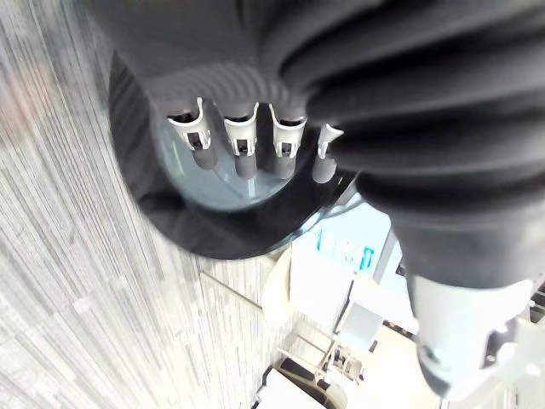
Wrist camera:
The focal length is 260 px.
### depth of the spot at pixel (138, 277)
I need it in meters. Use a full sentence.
Along the camera's viewing axis, the spot at pixel (138, 277) is 0.823 meters out.

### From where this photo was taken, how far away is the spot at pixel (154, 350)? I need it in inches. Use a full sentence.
The camera sees the spot at pixel (154, 350) at a depth of 38.9 inches.

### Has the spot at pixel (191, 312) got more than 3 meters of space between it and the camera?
no

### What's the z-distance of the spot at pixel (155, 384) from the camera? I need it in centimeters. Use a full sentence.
The distance between the lens and the spot at pixel (155, 384) is 105.4 centimeters.

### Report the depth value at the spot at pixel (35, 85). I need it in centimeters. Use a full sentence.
Measured from the camera, the spot at pixel (35, 85) is 47.8 centimeters away.

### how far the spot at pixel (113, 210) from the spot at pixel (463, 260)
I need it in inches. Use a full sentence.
Measured in 3D, the distance from the spot at pixel (113, 210) to the spot at pixel (463, 260) is 31.0 inches.

